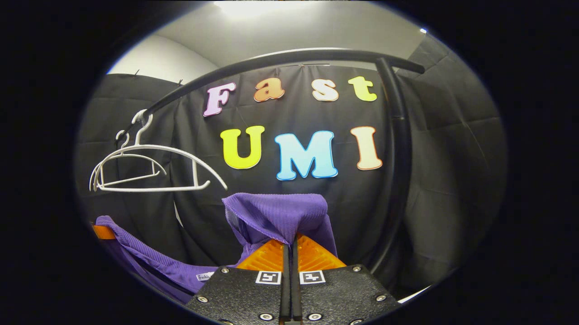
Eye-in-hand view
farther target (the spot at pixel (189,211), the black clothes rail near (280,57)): the spot at pixel (189,211)
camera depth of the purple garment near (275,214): 120 millimetres
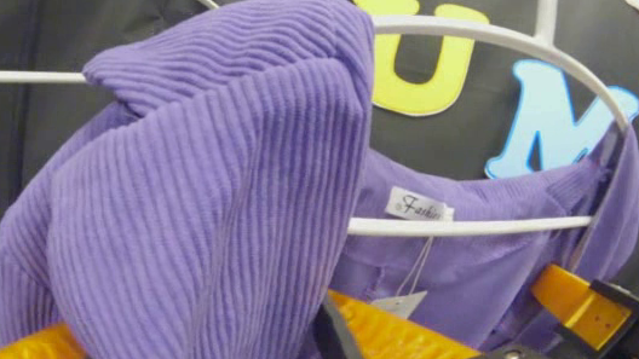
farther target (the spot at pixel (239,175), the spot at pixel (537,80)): the spot at pixel (537,80)
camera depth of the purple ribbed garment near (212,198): 89 millimetres
